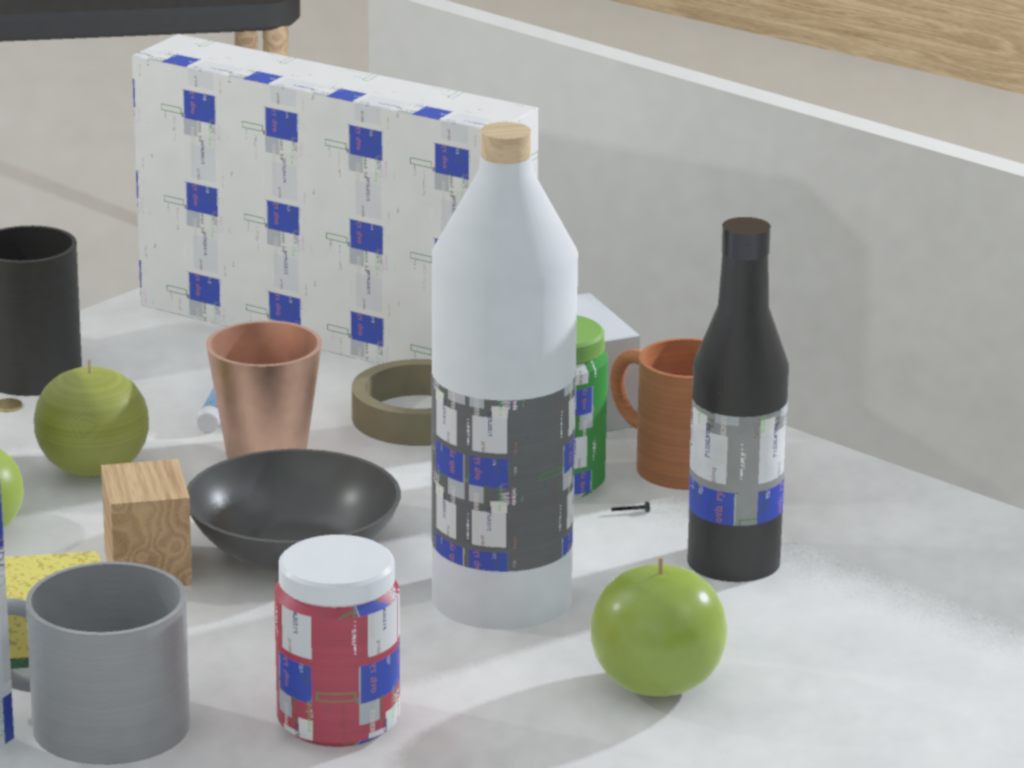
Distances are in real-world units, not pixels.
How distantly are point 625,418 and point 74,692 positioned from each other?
21.50 inches

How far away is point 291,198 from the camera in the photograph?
8.451 ft

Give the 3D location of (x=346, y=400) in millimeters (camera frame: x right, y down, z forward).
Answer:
(-117, 12, 2530)

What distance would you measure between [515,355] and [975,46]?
3016 mm

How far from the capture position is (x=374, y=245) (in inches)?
100.48

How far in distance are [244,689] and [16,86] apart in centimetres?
298.9

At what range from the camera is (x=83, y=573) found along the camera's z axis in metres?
2.105

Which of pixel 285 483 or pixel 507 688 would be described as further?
pixel 285 483

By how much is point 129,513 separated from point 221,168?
43.3 cm

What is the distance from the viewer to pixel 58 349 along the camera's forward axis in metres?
2.526

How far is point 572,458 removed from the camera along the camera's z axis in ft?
7.235

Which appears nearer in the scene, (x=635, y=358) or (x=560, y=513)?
(x=560, y=513)

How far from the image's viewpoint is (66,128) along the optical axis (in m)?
4.867

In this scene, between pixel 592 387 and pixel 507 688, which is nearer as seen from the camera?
pixel 507 688

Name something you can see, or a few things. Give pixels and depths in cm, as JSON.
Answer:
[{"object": "bottle", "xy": [503, 397], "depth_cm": 215.2}, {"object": "bowl", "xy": [289, 501], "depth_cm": 235.3}]

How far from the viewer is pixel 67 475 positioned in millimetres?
2413

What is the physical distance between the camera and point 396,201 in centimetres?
252.9

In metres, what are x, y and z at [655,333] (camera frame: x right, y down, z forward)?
(0.110, -0.039, 2.742)
